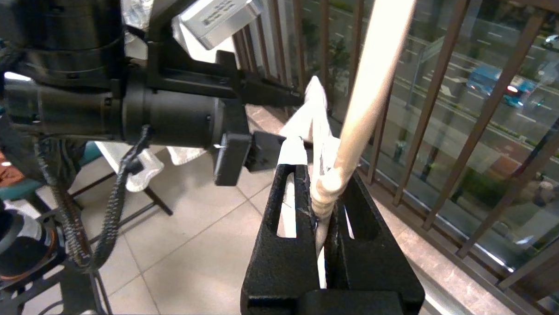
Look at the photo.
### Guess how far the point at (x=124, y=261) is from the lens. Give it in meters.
around 1.40 m

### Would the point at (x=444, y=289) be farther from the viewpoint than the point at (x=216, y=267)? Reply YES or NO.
NO

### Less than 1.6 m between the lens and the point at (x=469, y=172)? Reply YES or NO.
YES

